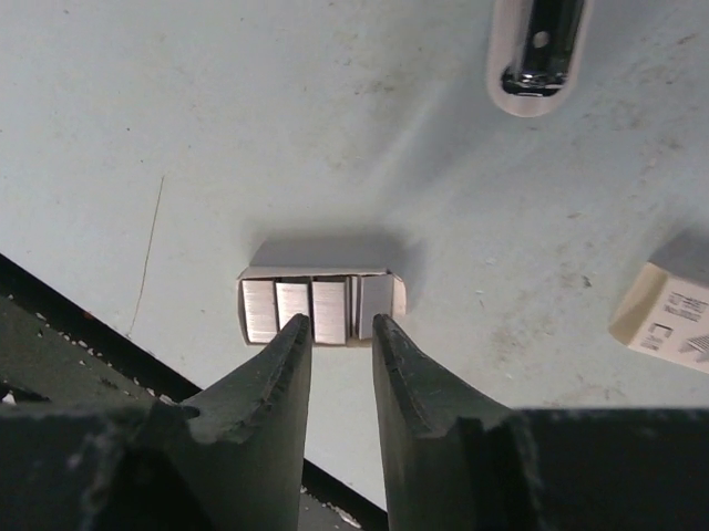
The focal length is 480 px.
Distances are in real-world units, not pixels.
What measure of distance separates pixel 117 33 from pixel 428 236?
12.9cm

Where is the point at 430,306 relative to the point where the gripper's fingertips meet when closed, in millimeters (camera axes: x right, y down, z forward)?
(35, -2, 42)

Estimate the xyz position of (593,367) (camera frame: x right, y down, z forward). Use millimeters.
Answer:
(98, 42, 198)

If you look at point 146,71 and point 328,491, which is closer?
point 146,71

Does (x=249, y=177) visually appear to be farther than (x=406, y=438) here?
Yes

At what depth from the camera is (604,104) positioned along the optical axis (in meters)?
0.159

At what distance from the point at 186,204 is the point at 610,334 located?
0.174 m

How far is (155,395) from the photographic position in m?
0.215

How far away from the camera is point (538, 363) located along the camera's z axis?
19.8 centimetres

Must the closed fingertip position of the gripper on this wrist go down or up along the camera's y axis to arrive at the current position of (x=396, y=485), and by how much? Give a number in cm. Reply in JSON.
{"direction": "down", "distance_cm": 2.3}

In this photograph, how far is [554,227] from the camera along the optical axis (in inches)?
6.93

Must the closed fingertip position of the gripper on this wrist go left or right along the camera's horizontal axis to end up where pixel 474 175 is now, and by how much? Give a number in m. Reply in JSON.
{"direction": "right", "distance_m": 0.047}

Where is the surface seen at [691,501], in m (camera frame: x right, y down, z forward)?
(0.022, 0.015, 0.031)

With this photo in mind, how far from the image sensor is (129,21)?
0.514ft

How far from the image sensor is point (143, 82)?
0.537 ft

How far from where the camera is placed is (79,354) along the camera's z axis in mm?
208

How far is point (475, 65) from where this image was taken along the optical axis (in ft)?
0.514

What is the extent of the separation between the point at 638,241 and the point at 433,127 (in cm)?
8.7

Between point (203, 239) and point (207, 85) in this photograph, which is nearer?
point (207, 85)

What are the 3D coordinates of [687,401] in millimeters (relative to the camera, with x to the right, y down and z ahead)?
(140, 57, 201)

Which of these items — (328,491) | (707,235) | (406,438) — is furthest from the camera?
(328,491)

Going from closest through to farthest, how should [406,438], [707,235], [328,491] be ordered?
[406,438] < [707,235] < [328,491]

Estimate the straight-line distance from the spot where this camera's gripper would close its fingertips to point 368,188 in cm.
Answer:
5.3

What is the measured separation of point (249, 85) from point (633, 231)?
14.6cm

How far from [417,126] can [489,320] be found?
0.081 meters

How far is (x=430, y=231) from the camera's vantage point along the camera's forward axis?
179 millimetres

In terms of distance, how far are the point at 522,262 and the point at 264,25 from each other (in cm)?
12.4
